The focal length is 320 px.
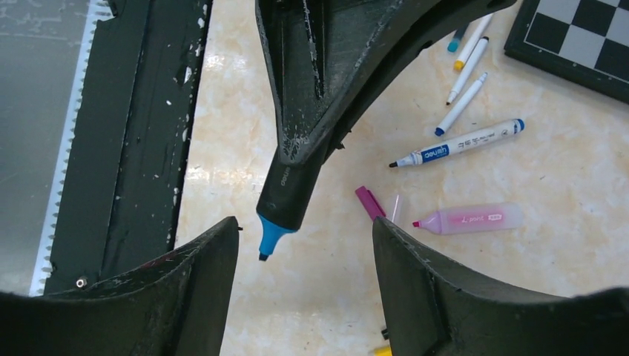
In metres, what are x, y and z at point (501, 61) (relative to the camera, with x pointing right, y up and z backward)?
(0.198, 0.125, -0.336)

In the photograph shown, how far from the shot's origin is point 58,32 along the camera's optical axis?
0.343 meters

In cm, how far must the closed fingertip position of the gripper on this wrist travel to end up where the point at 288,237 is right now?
17.3

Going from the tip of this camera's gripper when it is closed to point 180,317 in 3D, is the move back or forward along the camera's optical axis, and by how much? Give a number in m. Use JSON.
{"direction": "back", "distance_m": 0.068}

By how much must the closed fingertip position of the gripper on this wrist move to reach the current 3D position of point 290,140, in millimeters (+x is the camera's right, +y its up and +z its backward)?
(-7, 39, 0)

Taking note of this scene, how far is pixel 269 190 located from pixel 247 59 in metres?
0.231

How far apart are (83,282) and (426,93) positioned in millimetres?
388

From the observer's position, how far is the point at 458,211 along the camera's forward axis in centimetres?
30.8

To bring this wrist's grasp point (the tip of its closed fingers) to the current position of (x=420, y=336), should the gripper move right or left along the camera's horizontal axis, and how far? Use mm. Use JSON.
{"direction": "right", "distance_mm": 33}

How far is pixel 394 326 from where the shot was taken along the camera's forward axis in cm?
11.2

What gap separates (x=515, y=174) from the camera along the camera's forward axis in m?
0.321

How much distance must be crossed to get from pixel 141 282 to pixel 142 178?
0.931 feet

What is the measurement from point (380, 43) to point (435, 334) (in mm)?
100

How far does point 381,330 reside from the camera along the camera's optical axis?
30.4 centimetres

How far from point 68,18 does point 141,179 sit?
0.652ft

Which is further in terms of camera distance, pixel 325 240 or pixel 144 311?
pixel 325 240

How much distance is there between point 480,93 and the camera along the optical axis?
1.090ft

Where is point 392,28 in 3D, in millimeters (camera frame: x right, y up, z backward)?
(29, 56, -119)

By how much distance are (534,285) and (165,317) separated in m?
0.348

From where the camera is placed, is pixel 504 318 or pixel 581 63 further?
pixel 581 63

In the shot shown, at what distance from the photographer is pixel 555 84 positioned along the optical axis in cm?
33.2

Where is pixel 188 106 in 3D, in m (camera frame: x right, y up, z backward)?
(-0.132, 0.077, -0.335)

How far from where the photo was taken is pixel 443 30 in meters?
0.141

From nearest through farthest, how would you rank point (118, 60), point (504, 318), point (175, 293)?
point (504, 318), point (175, 293), point (118, 60)

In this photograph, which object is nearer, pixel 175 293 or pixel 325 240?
pixel 175 293

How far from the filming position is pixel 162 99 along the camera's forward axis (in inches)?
13.20

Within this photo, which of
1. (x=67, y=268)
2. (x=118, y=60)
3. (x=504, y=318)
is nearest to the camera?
(x=504, y=318)
